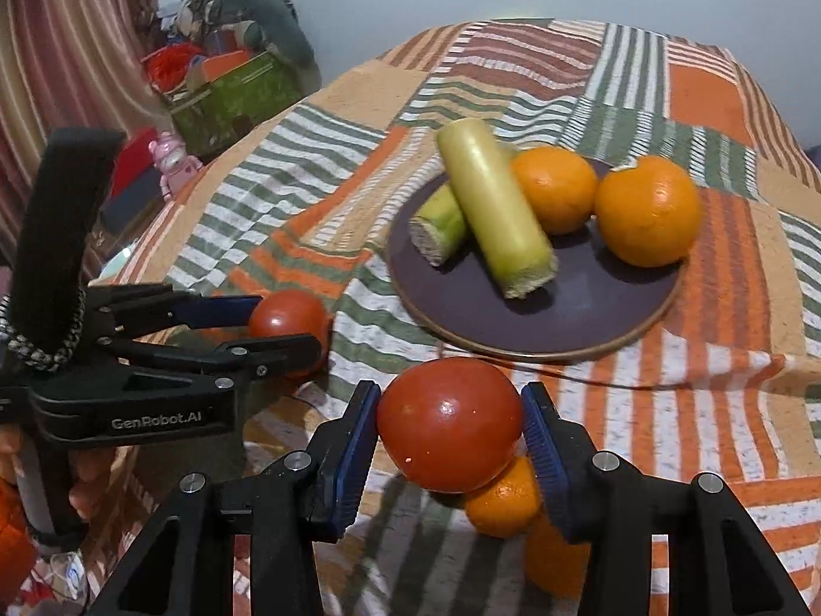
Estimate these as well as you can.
Moving the patchwork cloth near 719,401 horizontally to reach the reddish fruit near 450,419: right or left?
left

Does the reddish fruit near 450,419 measure under 100 millimeters across?
yes

When the reddish fruit near 450,419 is the comparison point, does the dark plate near 601,302 sit farther from the camera or closer to it?
farther

Going by the image alone, is the reddish fruit near 450,419 on the right or the left of the dark plate near 601,302?
left

